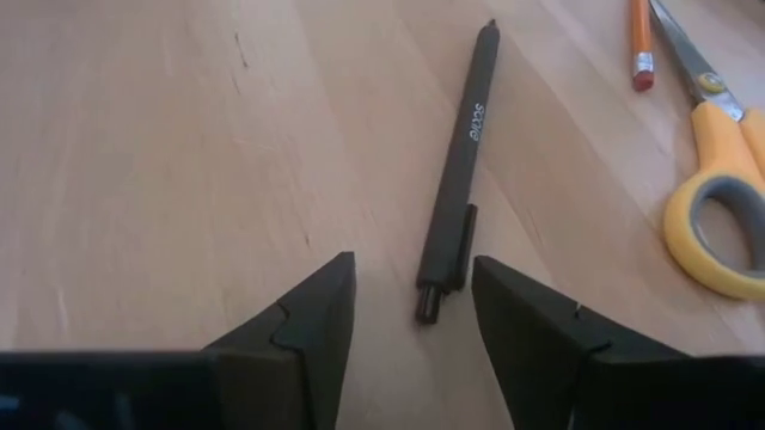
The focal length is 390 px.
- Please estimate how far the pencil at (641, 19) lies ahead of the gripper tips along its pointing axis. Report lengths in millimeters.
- I'd say 94 mm.
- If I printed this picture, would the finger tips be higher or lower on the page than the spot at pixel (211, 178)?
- In the picture, the finger tips appear lower than the spot at pixel (211, 178).
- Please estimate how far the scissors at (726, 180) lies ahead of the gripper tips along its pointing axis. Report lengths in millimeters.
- I'd say 24 mm.
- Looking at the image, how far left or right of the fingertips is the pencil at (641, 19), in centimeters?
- My estimate is 10.3 cm to the right.
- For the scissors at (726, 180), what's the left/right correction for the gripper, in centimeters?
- That's 10.0 cm to the right.
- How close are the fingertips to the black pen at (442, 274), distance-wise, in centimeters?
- Something like 1.3 cm.
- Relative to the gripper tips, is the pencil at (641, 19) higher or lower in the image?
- In the image, the pencil at (641, 19) appears higher than the gripper tips.
